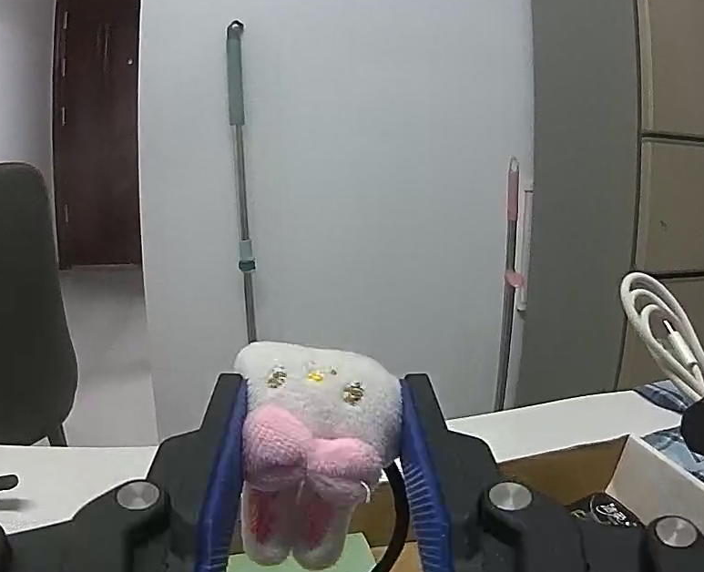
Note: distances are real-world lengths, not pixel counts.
1. What is the distance between pixel (249,70) and pixel (172,456), measured point to point? Reply in plain English.
It comes to 122.5 cm.
2. What's the camera depth reading for pixel (15,545)? Reply in plain English.
Depth: 6.6 cm.
3. How far is pixel (37,499) from me, looking through this camera? Reply in plain English.
It's about 27.4 cm away.
4. Checking: how far is pixel (340,228) from my camera right now? Reply in plain English.
That's 130.2 cm.
